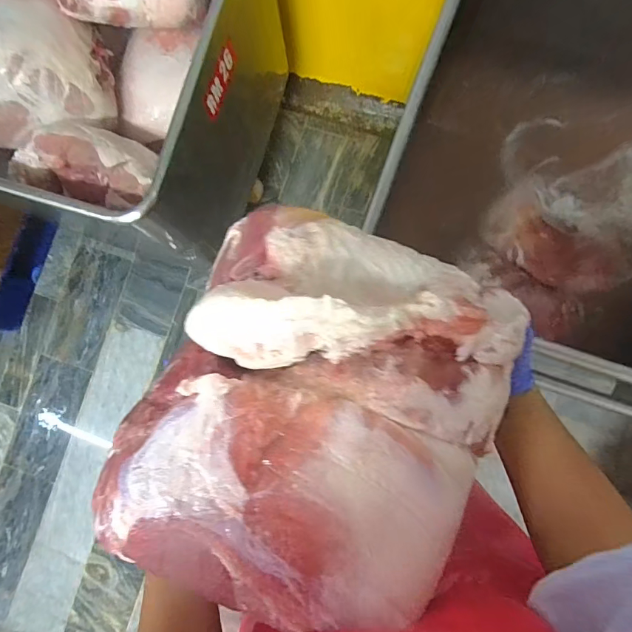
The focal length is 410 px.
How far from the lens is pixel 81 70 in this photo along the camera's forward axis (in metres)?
0.786

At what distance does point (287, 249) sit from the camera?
0.325m

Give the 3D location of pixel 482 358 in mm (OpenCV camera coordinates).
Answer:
(135, 37, 348)

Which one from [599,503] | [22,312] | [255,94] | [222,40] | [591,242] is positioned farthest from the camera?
[22,312]

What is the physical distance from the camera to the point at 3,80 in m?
0.754

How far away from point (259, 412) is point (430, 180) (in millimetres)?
901

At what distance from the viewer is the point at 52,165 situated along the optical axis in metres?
0.754

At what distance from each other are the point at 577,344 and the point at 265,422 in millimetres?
845

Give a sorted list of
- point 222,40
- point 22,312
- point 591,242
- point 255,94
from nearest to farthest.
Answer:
point 222,40
point 591,242
point 255,94
point 22,312

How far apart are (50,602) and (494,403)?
5.556 ft

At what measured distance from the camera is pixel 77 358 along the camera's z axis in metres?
1.378

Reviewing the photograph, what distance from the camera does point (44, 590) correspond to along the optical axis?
1.298 meters

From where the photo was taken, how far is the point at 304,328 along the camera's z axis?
27.8cm

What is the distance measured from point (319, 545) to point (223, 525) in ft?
0.239

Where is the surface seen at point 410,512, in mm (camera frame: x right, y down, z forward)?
(72, 152, 311)

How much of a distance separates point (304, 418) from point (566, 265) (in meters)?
0.831

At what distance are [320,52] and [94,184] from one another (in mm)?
794

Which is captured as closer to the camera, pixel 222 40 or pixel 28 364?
pixel 222 40

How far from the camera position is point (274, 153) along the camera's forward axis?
4.405ft

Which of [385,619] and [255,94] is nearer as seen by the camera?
[385,619]

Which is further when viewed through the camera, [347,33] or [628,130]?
[347,33]

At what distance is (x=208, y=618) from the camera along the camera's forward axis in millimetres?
378

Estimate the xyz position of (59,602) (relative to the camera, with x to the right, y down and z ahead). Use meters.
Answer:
(-0.887, 0.990, 1.282)
